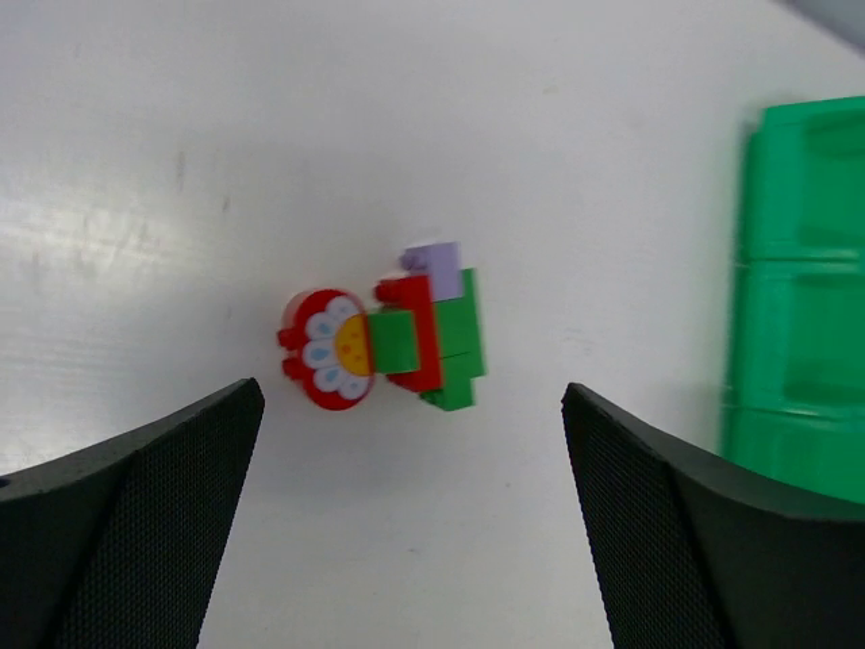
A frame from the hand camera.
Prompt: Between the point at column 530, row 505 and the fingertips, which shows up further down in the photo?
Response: the point at column 530, row 505

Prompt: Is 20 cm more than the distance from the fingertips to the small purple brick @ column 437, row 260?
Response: yes

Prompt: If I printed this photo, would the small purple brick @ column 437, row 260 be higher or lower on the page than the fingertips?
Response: higher

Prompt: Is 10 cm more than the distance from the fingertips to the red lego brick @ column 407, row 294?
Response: no

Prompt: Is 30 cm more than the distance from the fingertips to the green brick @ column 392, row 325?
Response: yes

